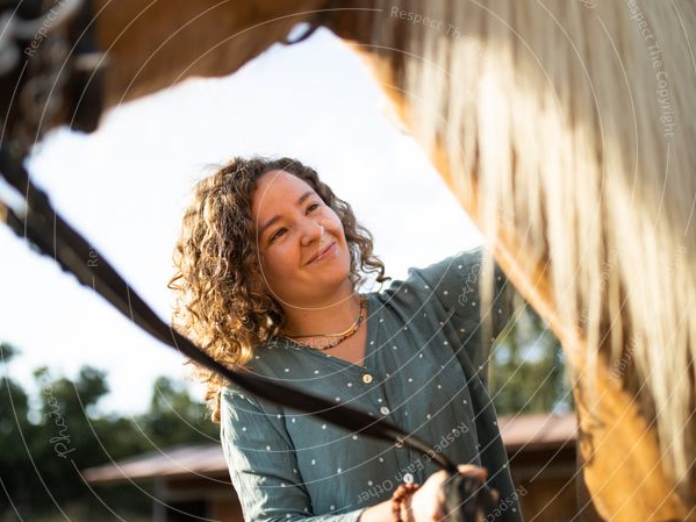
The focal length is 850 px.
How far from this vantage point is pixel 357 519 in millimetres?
566

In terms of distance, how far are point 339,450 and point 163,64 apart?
325 mm

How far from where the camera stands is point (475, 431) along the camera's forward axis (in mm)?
622

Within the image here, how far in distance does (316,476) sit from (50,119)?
332mm

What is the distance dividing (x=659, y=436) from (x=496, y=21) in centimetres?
34

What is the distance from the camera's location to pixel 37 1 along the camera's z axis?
24.5 inches

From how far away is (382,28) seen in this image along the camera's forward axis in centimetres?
67

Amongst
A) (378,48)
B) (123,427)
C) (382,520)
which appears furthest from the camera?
(123,427)

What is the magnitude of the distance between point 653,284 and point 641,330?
0.12 feet

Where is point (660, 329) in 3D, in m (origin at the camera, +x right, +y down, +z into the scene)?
(0.23, 0.05, 0.63)

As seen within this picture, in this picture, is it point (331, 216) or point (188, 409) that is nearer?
point (331, 216)

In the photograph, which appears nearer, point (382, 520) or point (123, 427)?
point (382, 520)

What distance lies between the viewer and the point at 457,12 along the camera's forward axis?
654mm

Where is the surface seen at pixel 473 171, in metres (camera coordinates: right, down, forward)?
(0.10, -0.07, 0.66)

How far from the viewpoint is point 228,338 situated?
2.04 feet

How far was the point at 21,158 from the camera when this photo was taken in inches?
25.1

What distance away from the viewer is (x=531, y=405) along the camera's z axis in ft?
2.39

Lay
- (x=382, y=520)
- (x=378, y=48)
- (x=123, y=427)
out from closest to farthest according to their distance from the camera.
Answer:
(x=382, y=520), (x=378, y=48), (x=123, y=427)

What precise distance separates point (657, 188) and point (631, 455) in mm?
202

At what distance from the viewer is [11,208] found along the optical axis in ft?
2.01

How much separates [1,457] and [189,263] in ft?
2.82

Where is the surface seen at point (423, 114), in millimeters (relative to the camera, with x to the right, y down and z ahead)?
(59, -115, 664)

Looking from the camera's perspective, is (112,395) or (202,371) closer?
(202,371)
